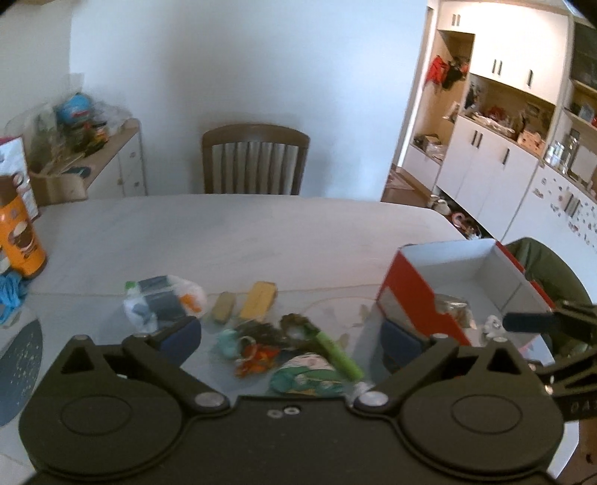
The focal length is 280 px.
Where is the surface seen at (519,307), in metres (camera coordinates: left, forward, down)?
(-0.435, 0.396, 0.103)

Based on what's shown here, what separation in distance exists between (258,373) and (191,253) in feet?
0.823

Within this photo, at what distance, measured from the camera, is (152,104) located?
95.9 cm

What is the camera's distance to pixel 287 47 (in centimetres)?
93.7

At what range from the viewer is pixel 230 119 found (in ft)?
3.626

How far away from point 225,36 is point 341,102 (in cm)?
61.2

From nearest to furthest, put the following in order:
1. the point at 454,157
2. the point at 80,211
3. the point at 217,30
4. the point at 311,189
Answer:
1. the point at 80,211
2. the point at 217,30
3. the point at 311,189
4. the point at 454,157

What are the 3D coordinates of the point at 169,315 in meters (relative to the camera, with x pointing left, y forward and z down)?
(0.164, 0.337, 0.081)

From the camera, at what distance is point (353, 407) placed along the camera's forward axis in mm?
55

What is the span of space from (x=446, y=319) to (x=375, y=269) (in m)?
0.222

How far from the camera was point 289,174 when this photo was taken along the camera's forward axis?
1.232 meters

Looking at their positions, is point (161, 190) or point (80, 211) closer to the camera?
point (80, 211)

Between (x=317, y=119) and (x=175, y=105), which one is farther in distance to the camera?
(x=317, y=119)

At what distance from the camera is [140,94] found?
0.914 metres

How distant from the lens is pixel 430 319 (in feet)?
1.025

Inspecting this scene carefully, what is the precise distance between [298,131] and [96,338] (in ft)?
3.494

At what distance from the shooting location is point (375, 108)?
1.196 m

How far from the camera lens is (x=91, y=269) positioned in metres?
0.395

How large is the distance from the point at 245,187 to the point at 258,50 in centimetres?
63.3

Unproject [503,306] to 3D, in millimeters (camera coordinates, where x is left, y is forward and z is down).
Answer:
(-424, 435, 105)

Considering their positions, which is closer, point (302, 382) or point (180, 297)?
point (302, 382)

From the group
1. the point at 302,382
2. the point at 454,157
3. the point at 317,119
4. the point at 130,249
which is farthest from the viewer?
the point at 454,157

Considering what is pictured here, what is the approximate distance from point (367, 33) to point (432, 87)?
6.863ft
